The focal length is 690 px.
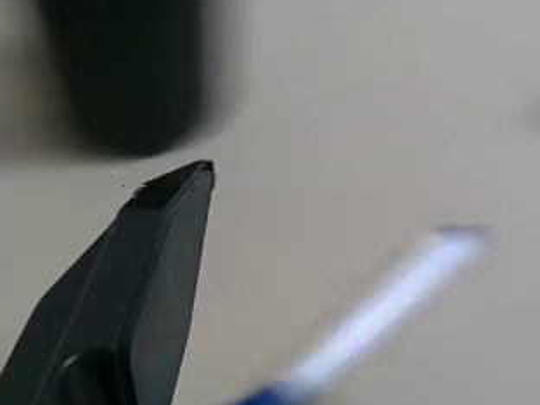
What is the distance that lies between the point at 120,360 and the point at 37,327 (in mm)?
11

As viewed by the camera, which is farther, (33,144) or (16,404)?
(33,144)

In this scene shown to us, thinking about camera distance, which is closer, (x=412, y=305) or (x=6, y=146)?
(x=412, y=305)

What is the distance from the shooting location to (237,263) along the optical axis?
20.9 centimetres

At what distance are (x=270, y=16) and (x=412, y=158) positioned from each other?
0.350 ft

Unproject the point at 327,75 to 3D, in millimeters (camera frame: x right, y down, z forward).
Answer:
(24, -52, 273)

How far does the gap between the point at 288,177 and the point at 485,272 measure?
0.07m

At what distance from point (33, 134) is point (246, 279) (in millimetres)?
102

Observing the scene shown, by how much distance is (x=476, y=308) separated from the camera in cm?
19.4

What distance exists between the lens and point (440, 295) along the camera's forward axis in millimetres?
198

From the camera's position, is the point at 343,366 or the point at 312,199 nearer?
the point at 343,366

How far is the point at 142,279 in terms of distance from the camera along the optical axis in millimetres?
92

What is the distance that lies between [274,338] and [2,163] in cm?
11.6

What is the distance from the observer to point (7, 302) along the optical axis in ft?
0.67

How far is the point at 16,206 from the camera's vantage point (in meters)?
0.23

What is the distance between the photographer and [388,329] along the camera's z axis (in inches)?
7.52

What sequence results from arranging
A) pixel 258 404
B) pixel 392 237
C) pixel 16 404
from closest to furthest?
pixel 16 404, pixel 258 404, pixel 392 237

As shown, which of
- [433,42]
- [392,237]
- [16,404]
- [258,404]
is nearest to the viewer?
[16,404]

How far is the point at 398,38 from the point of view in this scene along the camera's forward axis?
0.29 m

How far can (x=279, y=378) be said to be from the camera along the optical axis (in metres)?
0.18

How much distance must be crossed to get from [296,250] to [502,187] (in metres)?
0.07

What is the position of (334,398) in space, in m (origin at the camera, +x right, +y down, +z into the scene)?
(0.017, 0.050, 0.178)

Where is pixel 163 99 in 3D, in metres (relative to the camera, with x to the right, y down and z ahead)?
(-0.033, -0.032, 0.217)
